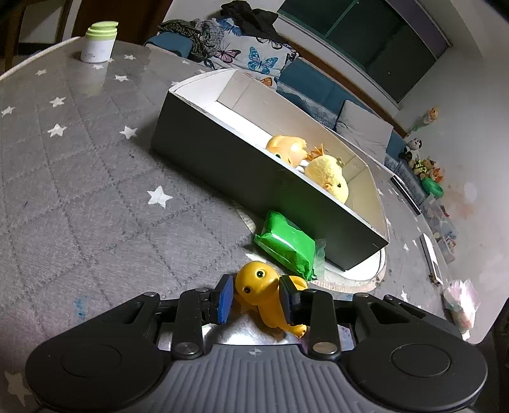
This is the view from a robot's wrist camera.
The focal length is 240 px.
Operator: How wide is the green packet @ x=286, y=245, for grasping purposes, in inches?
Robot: 1.6in
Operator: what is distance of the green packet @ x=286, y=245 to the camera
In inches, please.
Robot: 8.3in
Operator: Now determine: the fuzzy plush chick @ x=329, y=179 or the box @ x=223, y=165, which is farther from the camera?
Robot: The fuzzy plush chick
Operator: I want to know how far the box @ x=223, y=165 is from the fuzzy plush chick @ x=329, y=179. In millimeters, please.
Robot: 157mm
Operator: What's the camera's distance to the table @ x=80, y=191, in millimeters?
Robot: 158mm
